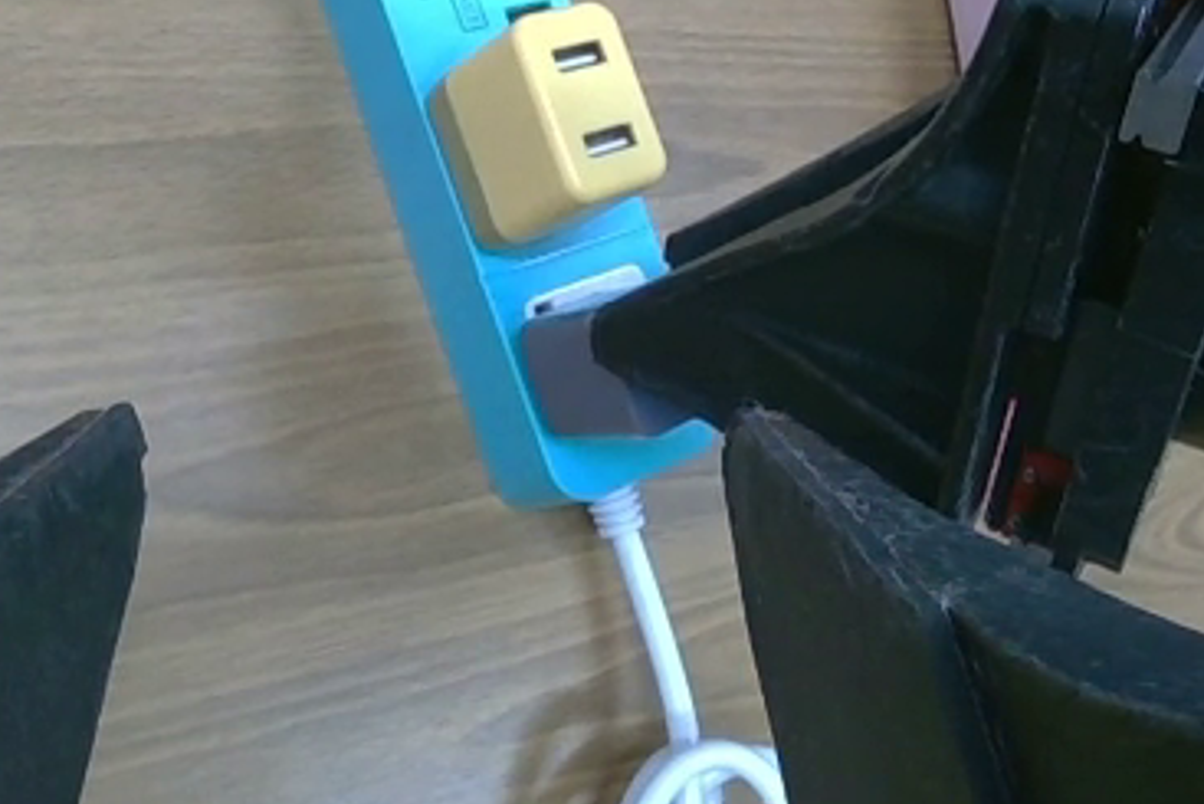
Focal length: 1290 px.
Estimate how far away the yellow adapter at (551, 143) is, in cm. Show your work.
Physical size ≈ 3.9 cm
Edges: (509, 29), (579, 216)
Size in pixels = sqrt((579 - 509)^2 + (216 - 29)^2) = 200 px
Distance from the camera = focal length * physical size / size in pixels = 1290 * 3.9 / 200 = 25.2 cm
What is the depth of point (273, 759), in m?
0.278
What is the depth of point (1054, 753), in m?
0.068
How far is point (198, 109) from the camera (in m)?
0.299
